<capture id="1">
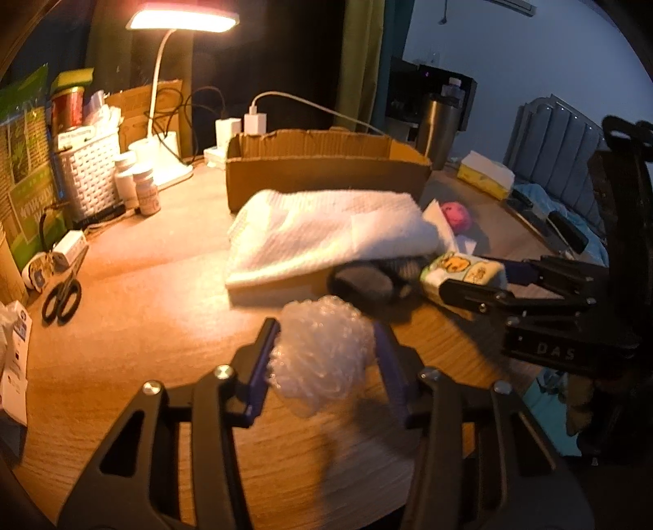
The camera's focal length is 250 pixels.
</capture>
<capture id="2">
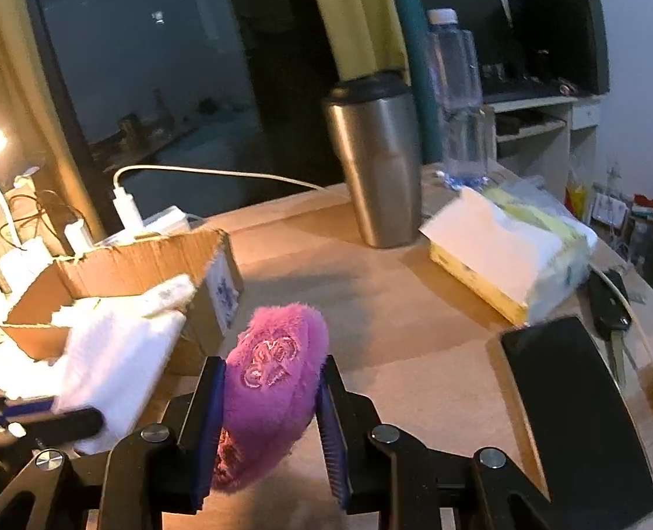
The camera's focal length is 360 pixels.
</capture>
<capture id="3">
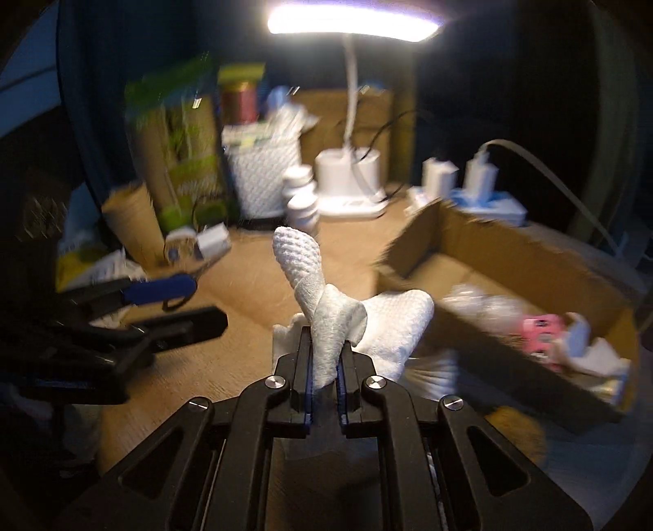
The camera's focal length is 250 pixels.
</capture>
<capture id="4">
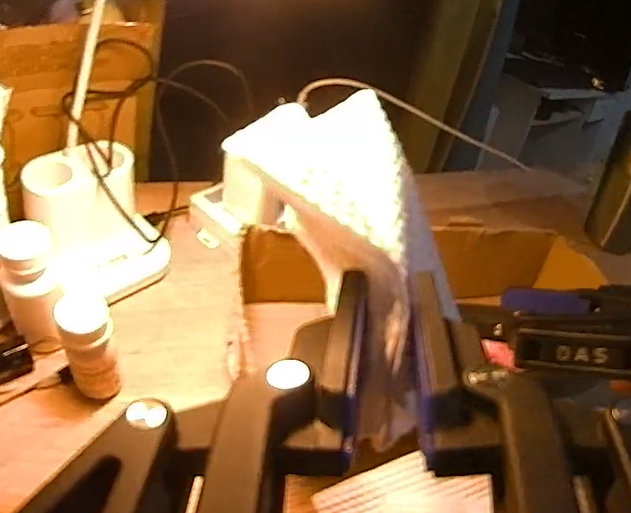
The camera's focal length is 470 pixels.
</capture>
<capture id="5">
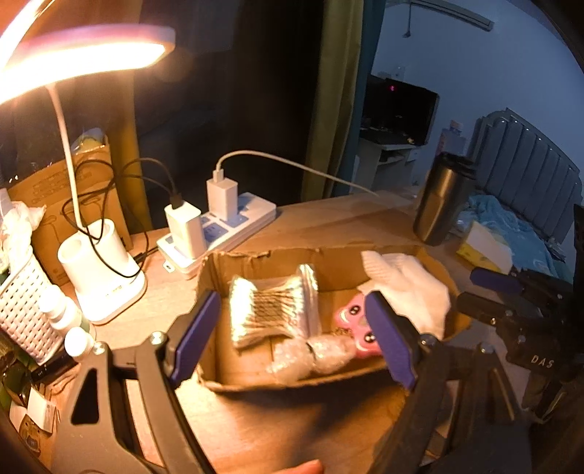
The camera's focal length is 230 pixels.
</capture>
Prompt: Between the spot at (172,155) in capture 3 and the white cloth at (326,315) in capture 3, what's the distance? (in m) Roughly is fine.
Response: I'd say 0.32m.

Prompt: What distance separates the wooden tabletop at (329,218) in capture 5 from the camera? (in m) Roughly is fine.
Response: I'd say 0.40m.

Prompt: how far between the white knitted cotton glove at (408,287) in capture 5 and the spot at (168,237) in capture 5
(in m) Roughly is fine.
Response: They're about 0.30m apart.

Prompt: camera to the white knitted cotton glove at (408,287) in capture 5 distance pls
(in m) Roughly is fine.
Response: Maybe 0.20m.

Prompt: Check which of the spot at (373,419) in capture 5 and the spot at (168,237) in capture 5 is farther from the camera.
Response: The spot at (168,237) in capture 5, by depth.

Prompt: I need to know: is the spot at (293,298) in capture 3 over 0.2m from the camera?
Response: Yes

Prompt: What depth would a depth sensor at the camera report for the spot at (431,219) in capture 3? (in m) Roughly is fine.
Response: Looks like 0.25m.

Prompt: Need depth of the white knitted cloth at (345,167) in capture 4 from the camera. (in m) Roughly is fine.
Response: Close to 0.12m.

